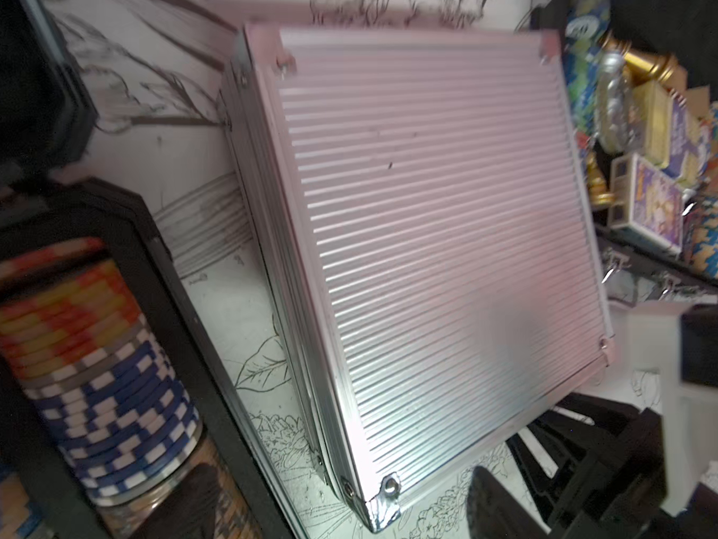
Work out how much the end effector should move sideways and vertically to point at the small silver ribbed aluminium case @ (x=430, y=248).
The offset is 4.2 centimeters to the right and 2.3 centimeters up.

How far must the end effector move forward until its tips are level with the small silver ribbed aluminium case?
Around 10.2 centimeters forward.

